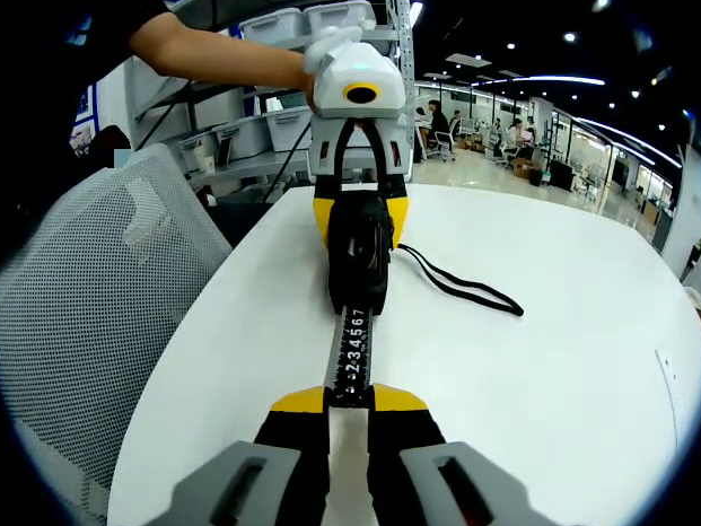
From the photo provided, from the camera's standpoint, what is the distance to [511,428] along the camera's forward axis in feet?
0.33

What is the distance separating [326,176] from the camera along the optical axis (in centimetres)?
20.9

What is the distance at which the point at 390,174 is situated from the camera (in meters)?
0.21

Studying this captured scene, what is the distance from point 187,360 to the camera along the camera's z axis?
0.16 meters

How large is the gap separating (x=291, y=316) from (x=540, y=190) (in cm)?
459.3

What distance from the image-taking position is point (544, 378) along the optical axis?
123 millimetres

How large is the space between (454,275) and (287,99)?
133.7 cm

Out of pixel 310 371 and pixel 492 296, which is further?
pixel 492 296

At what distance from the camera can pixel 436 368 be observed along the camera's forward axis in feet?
0.49

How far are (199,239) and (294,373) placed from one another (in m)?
0.22

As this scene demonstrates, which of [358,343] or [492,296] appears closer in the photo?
[358,343]

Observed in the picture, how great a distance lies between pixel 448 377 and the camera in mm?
142

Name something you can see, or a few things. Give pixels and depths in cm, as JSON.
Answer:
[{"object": "blade", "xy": [351, 352], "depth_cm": 14.1}]

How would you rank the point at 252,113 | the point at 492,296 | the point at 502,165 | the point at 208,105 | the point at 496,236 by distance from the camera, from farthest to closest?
the point at 502,165, the point at 252,113, the point at 208,105, the point at 496,236, the point at 492,296

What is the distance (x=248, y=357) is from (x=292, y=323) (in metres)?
0.05

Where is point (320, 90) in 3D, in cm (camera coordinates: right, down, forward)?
(-2.4, -13.6, 15.1)

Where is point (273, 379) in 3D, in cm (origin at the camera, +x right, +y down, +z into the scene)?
(-5.5, 8.3, 14.9)

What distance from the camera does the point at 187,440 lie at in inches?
3.96
